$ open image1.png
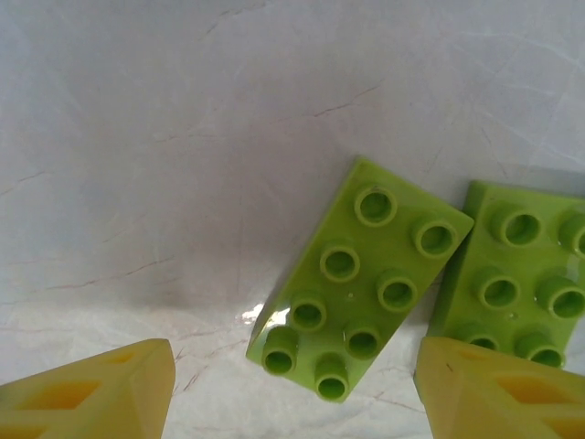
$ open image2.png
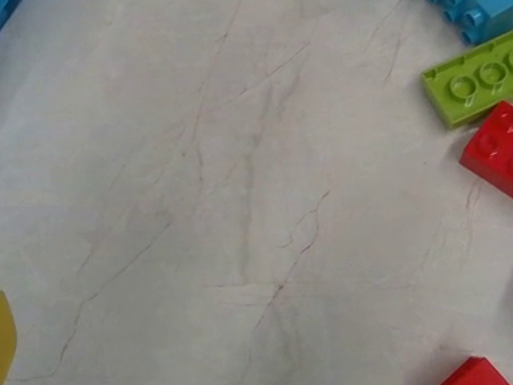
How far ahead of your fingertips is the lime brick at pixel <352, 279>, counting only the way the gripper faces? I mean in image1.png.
0.008 m
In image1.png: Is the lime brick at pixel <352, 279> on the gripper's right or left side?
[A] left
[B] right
B
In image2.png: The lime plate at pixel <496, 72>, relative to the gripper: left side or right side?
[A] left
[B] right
B
